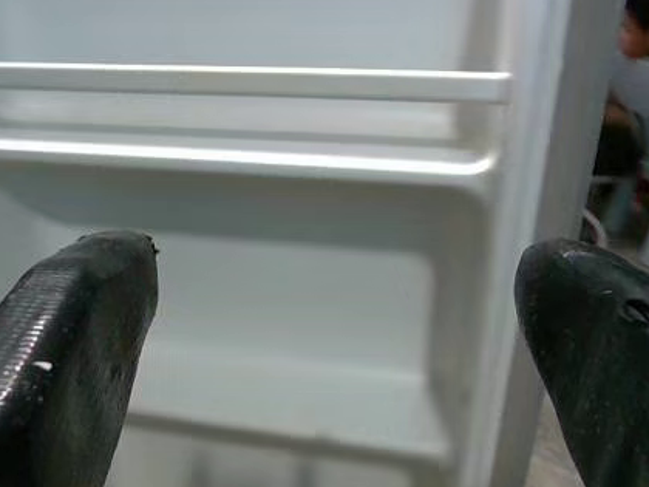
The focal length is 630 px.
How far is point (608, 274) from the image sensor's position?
0.083 m

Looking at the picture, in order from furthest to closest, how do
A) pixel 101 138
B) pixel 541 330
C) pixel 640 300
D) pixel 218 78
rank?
pixel 101 138, pixel 218 78, pixel 541 330, pixel 640 300

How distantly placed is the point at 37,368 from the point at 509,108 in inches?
12.58

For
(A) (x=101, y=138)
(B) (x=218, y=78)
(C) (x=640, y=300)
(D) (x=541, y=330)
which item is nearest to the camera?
(C) (x=640, y=300)

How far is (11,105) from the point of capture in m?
0.396

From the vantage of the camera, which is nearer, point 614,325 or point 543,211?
point 614,325

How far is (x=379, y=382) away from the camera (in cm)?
46.1

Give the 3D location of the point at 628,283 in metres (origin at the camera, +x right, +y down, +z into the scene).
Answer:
(0.038, 0.005, 0.079)

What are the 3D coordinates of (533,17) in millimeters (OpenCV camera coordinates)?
(106, -114, 318)

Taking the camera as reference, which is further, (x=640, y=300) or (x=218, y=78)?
(x=218, y=78)

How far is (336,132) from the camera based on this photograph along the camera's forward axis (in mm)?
370

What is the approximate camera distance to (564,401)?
9.0 centimetres

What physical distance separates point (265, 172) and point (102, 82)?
4.21 inches

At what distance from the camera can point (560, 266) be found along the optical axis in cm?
9.3

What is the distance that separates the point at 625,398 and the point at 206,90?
0.996ft

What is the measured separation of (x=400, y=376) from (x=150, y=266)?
37.6 centimetres

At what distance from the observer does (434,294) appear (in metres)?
0.422

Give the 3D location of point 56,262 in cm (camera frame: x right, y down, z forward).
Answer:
(-3.5, 0.2, 7.9)

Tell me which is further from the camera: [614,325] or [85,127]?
[85,127]

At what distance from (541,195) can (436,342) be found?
0.134 m

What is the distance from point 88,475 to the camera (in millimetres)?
74

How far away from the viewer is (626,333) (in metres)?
0.075

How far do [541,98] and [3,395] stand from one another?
0.322 m
